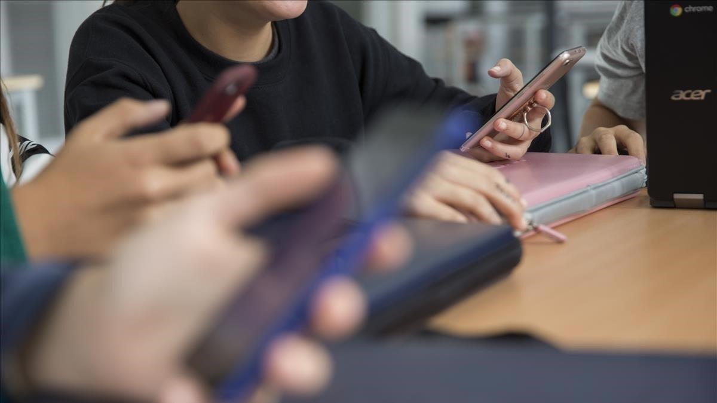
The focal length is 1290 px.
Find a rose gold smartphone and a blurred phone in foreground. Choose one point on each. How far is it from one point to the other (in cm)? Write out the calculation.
Rose gold smartphone: pixel (527, 94), depth ≈ 101.7 cm
Blurred phone in foreground: pixel (318, 246), depth ≈ 55.9 cm
Difference across the image ≈ 18.3 cm
Depth difference = 101.7 − 55.9 = 45.8 cm
Distance = √(difference across the image² + depth difference²) = √(18.3² + 45.8²) = 49.3 cm
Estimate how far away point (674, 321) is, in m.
0.72
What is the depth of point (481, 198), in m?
0.82
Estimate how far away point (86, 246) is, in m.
0.73
